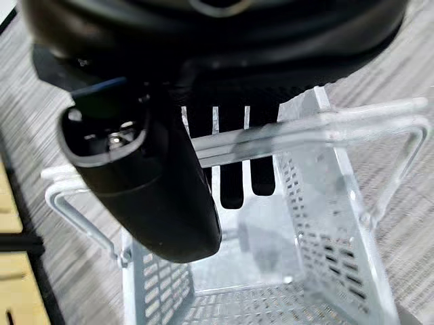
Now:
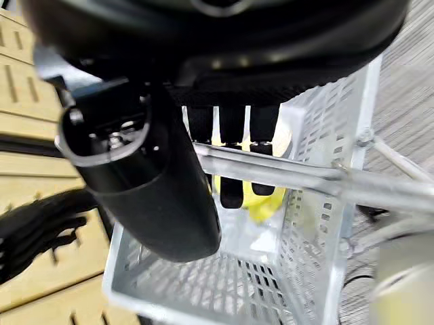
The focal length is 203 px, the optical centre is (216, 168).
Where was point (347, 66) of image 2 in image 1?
on the gripper
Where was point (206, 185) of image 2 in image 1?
on the gripper
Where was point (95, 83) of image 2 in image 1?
moved
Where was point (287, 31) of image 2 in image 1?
on the gripper
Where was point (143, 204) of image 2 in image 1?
on the gripper
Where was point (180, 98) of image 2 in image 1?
on the gripper
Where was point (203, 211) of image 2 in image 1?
on the gripper
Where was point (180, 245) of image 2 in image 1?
on the gripper
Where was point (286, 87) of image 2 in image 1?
on the gripper
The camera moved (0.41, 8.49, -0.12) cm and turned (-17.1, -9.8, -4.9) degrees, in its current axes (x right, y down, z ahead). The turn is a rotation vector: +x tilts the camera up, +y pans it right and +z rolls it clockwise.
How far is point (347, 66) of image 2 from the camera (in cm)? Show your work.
In image 1: it moves with the camera, so can't triangulate
Estimated depth: about 5.3 cm
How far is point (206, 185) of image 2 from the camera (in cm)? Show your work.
In image 1: it moves with the camera, so can't triangulate
Estimated depth: about 8.1 cm
